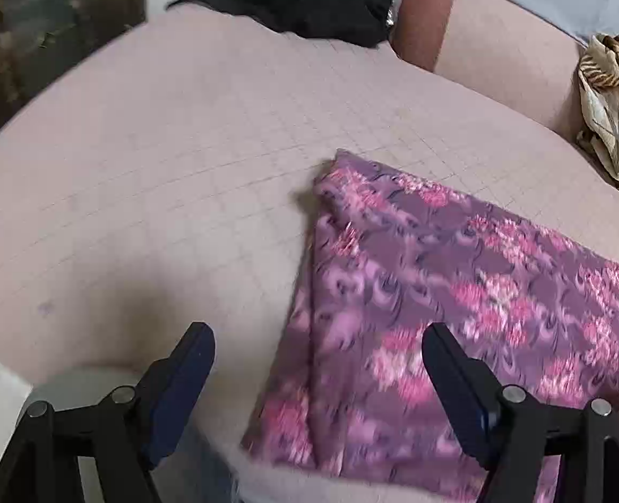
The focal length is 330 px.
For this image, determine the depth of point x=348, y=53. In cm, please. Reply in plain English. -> Its depth is about 50.0 cm.
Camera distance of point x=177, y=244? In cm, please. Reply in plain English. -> Estimated at 24.7 cm.
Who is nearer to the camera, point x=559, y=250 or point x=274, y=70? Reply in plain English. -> Closer: point x=559, y=250
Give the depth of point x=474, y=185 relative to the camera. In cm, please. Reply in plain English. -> It's roughly 35.6 cm from the lens.
